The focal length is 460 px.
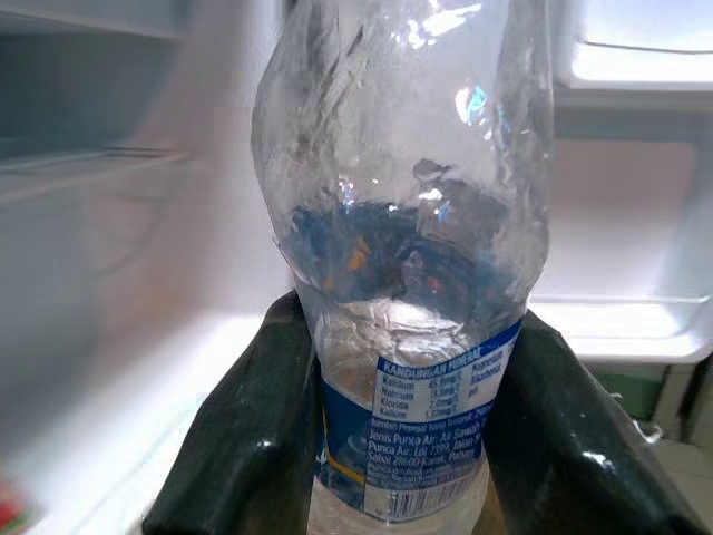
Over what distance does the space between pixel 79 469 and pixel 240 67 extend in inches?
13.47

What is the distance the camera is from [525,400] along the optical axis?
65mm

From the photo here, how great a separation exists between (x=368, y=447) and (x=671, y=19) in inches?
16.77

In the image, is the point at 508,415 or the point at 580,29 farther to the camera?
the point at 580,29

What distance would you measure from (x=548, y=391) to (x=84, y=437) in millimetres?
401

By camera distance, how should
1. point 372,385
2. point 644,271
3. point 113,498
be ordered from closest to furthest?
point 372,385
point 113,498
point 644,271

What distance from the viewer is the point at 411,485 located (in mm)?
71

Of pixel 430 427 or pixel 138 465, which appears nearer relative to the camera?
pixel 430 427

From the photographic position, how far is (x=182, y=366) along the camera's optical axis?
0.442 meters

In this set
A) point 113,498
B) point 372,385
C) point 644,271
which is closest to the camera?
point 372,385

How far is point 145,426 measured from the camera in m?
0.371

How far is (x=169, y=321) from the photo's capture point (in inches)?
19.35

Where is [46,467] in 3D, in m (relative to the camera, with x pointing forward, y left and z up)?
(0.328, 0.229, -0.146)

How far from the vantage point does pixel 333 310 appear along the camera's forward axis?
0.066m

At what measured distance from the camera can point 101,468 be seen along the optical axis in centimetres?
33.0

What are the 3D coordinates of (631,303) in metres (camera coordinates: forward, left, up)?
(0.443, -0.266, -0.036)

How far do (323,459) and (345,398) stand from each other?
0.055 feet

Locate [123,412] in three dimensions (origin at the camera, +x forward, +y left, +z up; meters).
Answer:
(0.384, 0.202, -0.125)

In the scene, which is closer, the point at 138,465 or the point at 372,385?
the point at 372,385

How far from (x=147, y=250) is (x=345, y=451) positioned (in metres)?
0.460

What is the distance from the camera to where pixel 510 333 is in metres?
0.065

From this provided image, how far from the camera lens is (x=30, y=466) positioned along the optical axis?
0.329m
